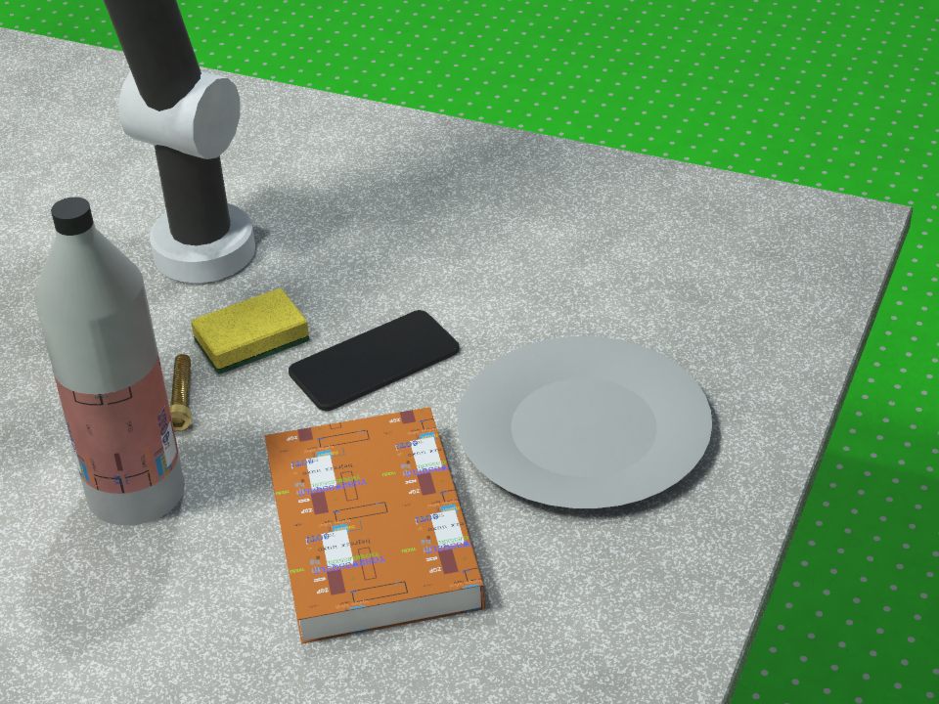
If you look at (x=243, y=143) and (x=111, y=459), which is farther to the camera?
(x=243, y=143)

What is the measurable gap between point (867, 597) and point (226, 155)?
3.426 feet

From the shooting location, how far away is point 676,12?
3513 mm

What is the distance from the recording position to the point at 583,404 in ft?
5.189

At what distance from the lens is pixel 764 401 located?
158.1 cm

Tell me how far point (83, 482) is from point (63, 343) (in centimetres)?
17.3

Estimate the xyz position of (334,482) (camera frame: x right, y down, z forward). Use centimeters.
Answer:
(-11.8, 11.4, 147.7)

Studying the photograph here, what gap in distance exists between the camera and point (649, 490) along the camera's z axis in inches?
58.17

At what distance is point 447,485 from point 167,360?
13.91 inches

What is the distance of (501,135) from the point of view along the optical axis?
1945 millimetres

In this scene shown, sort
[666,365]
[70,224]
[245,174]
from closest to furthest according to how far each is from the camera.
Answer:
[70,224] < [666,365] < [245,174]

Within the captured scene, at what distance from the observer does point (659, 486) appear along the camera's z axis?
1.481 meters

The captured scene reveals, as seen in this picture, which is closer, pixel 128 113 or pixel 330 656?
pixel 330 656

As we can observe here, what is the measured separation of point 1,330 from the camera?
5.592ft

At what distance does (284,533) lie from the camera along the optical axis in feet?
4.698

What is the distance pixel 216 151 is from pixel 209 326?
175 mm

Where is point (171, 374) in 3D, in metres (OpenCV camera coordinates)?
(-0.290, 0.021, 1.643)

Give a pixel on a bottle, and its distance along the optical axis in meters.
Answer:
(108,372), 1.375 meters

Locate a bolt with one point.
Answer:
[181,393]
